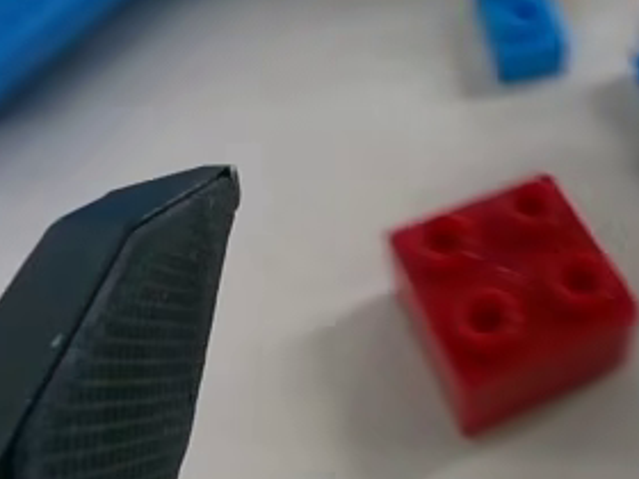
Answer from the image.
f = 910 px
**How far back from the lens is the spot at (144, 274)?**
The camera is 8.0 cm from the spot at (144, 274).

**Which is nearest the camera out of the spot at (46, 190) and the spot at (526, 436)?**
The spot at (526, 436) is closer to the camera.

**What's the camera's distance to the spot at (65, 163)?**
20.1 cm or so.

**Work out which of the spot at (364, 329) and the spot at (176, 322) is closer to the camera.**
Pretty sure it's the spot at (176, 322).

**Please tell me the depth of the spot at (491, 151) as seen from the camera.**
18.2 cm.

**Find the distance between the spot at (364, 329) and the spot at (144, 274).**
8.5 cm or so.

